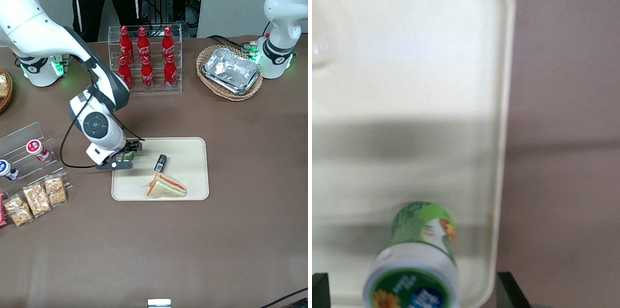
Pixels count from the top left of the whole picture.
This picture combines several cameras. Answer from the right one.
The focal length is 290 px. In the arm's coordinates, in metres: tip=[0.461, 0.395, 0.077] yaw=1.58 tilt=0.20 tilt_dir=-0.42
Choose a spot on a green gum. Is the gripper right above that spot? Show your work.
Green gum: at (415, 277)
Where the gripper would land: (415, 275)
Gap right in the picture ≈ 0.000 m
Gap up in the picture ≈ 0.002 m
Picture right, in the arm's axes = (cos(yaw), sin(yaw)) = (cos(1.58), sin(1.58)) = (-0.009, 1.000)
Picture up, in the arm's axes = (-sin(yaw), cos(yaw)) = (-1.000, -0.009)
Move = gap right * picture right + gap up * picture up = 0.000 * (-0.009, 1.000) + 0.002 * (-1.000, -0.009) = (-0.002, 0.000) m
New position = tip + move = (0.461, 0.395) + (-0.002, 0.000) = (0.459, 0.395) m
Length of the move = sqrt((-0.002)^2 + 0.000^2) = 0.002 m
Lined up (within 0.02 m)? 0.002 < 0.02, so yes
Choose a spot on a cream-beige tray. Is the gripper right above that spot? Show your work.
Cream-beige tray: at (415, 111)
Where the gripper would land: (415, 275)
Gap right in the picture ≈ -0.008 m
Gap up in the picture ≈ 0.081 m
Picture right, in the arm's axes = (cos(yaw), sin(yaw)) = (cos(1.58), sin(1.58)) = (-0.009, 1.000)
Picture up, in the arm's axes = (-sin(yaw), cos(yaw)) = (-1.000, -0.009)
Move = gap right * picture right + gap up * picture up = -0.008 * (-0.009, 1.000) + 0.081 * (-1.000, -0.009) = (-0.081, -0.009) m
New position = tip + move = (0.461, 0.395) + (-0.081, -0.009) = (0.380, 0.386) m
Length of the move = sqrt((-0.081)^2 + (-0.009)^2) = 0.081 m
Lined up (within 0.02 m)? 0.081 >= 0.02, so no
